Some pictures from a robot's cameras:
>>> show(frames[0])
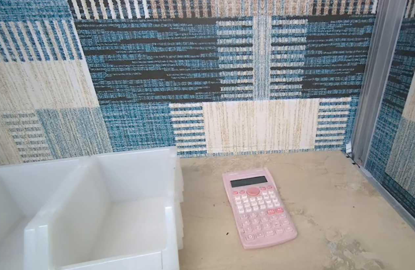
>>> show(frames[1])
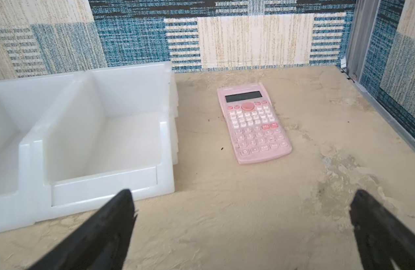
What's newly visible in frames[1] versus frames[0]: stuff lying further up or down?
down
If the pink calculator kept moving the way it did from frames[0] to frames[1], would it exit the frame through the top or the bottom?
the top
